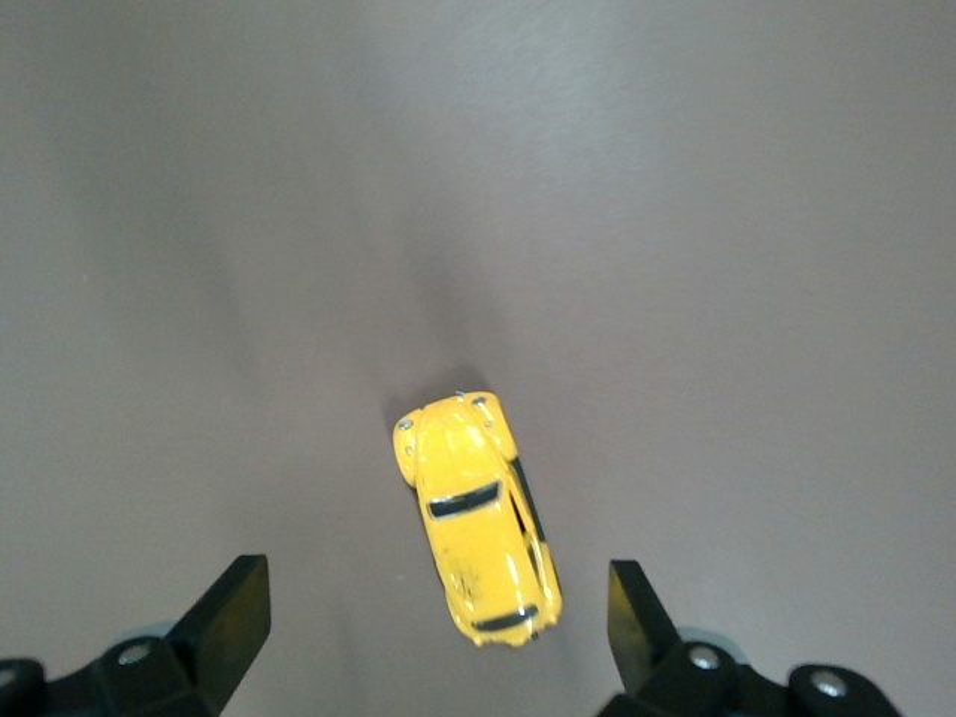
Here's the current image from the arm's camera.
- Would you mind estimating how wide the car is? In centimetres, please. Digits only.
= 4.1
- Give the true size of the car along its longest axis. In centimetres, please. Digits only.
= 9.9
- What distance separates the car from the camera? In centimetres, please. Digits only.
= 21.3
